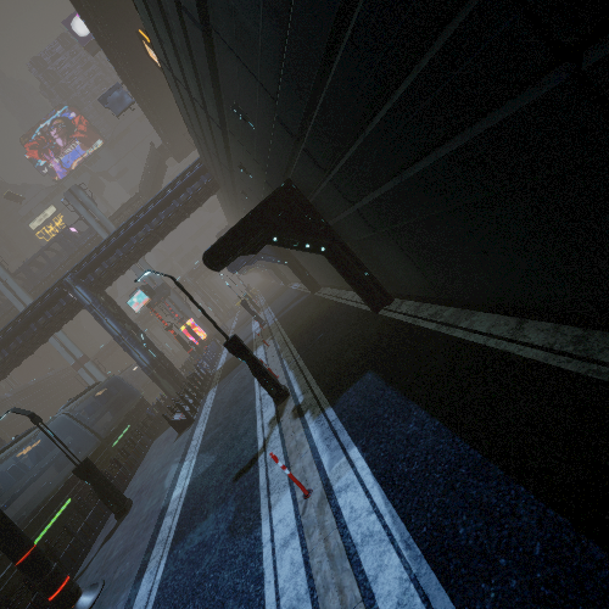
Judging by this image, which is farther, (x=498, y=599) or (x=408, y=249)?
(x=408, y=249)

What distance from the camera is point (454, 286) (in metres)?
8.45

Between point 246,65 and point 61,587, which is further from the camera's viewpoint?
point 61,587

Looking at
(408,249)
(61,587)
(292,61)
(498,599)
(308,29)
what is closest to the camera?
(498,599)

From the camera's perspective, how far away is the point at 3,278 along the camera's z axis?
154 ft

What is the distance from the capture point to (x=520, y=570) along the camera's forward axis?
372 centimetres

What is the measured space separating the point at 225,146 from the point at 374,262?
28.9ft

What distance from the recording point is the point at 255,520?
7.53 m

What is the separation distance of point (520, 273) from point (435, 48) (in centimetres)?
362

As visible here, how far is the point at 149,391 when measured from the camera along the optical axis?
47650mm

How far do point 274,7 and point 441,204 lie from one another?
399 centimetres

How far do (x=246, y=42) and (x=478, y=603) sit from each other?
915 cm

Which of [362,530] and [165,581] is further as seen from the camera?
[165,581]

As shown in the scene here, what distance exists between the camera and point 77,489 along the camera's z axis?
56.6ft

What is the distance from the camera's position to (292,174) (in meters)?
11.0

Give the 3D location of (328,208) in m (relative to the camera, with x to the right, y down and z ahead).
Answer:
(0.64, -2.67, 10.75)

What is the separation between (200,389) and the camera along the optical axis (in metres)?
23.7

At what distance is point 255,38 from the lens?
7.07 m

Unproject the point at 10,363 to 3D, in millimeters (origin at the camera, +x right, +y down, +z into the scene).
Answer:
(-21311, 4265, 26935)

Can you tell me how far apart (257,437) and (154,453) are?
11376 mm

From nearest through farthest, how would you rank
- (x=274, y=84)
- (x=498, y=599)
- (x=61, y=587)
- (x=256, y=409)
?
(x=498, y=599) → (x=274, y=84) → (x=61, y=587) → (x=256, y=409)

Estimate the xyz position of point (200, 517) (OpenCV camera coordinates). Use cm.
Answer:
(-251, 506, 942)

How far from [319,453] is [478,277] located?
4515 mm
